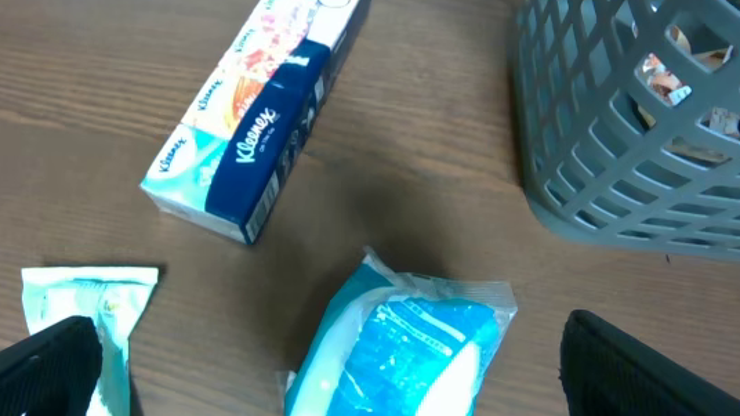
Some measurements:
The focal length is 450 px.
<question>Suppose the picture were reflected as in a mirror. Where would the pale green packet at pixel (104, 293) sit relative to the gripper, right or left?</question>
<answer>right</answer>
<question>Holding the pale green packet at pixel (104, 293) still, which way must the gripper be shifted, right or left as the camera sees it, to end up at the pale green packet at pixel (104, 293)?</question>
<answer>left</answer>
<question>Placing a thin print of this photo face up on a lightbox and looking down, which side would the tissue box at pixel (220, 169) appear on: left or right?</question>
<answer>left</answer>
